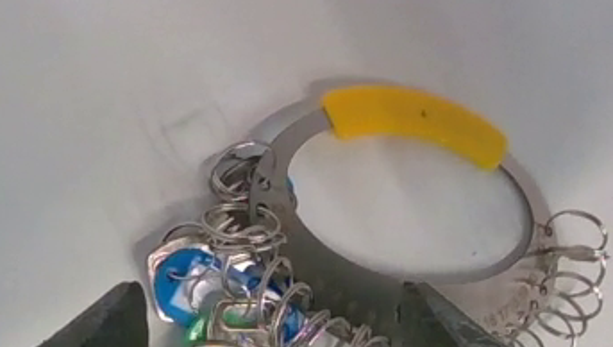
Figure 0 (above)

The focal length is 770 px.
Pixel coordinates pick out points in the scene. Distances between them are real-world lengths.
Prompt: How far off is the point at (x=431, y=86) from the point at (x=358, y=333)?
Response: 9.7 centimeters

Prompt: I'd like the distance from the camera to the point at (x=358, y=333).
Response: 25.1 centimeters

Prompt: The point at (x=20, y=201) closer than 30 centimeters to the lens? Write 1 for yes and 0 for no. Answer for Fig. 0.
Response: 1

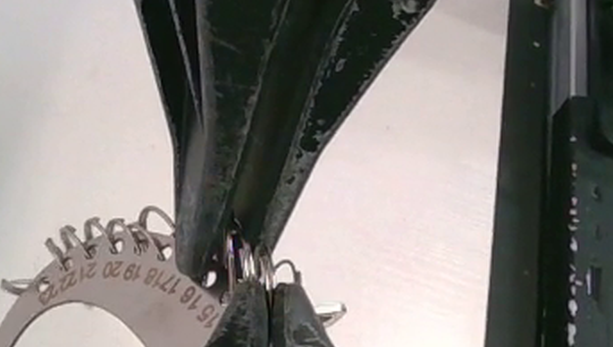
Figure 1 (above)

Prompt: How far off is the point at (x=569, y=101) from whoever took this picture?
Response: 43.1 centimeters

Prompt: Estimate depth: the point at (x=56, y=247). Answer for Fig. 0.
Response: 21.3 centimeters

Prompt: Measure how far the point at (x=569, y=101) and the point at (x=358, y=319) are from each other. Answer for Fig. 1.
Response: 19.0 centimeters

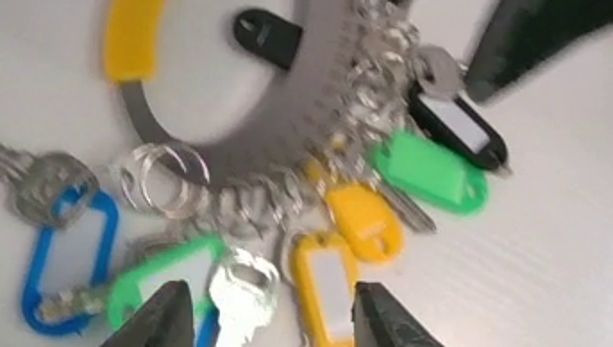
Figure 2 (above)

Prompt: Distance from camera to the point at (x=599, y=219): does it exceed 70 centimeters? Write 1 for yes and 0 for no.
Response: 0

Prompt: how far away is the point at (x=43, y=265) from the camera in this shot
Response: 22.8 centimeters

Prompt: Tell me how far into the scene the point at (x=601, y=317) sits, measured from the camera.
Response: 29.4 centimeters

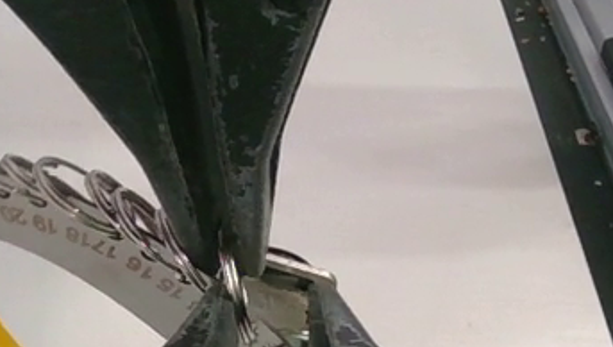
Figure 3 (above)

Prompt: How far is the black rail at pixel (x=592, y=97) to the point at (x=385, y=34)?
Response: 14.4 centimeters

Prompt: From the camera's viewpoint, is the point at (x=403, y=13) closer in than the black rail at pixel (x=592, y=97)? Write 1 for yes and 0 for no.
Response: 0

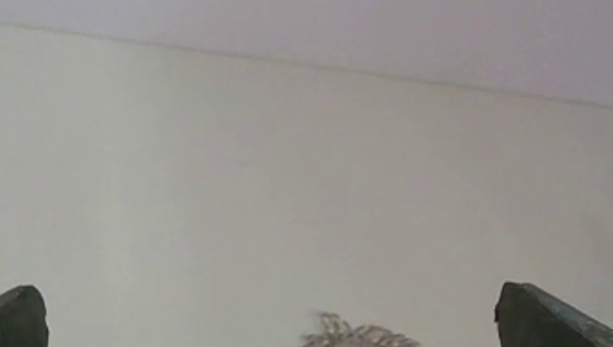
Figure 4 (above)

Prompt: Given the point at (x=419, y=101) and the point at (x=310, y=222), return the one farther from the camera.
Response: The point at (x=419, y=101)

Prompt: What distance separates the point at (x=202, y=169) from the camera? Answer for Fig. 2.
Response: 25.9 centimeters

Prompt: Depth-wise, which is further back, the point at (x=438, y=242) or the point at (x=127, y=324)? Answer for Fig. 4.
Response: The point at (x=438, y=242)

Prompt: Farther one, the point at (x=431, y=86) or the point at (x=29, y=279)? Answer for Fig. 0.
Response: The point at (x=431, y=86)

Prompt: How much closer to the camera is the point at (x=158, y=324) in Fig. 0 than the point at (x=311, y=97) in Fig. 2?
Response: 5.9 centimeters

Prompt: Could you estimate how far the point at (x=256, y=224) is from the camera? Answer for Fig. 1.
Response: 15.8 centimeters

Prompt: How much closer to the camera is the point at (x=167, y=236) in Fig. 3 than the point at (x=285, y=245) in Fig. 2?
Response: 11.0 centimeters

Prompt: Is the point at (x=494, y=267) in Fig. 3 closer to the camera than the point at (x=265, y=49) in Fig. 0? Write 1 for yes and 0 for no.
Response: 0

